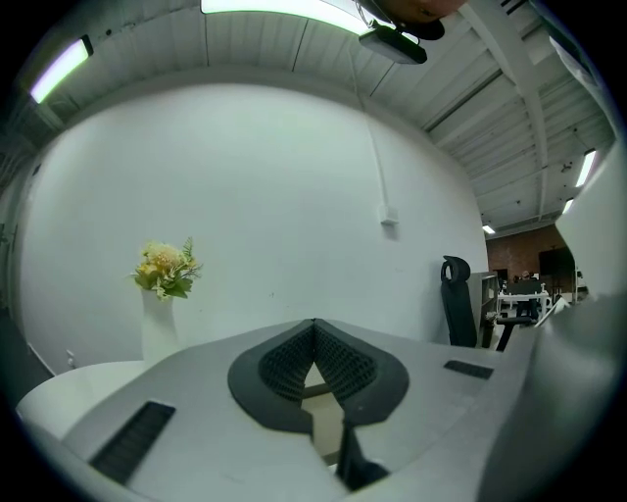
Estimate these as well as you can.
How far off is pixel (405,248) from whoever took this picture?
69.9 centimeters
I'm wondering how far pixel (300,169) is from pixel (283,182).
10.6 centimeters
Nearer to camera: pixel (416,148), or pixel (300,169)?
Pixel (300,169)
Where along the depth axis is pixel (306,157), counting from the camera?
61.1 centimeters
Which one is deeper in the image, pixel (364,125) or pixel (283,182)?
Pixel (364,125)
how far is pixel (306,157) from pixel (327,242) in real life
40.5 centimeters
